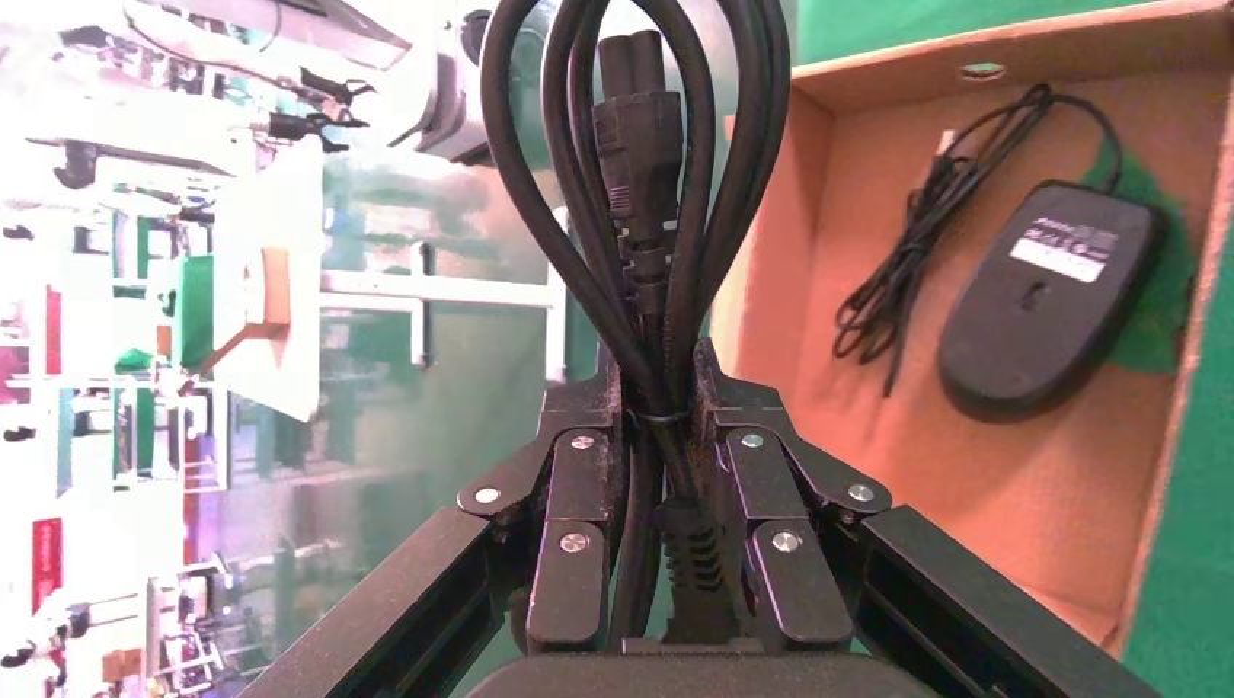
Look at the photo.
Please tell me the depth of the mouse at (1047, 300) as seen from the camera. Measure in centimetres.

Relative to the camera, the mouse at (1047, 300) sits at a depth of 26.2 cm.

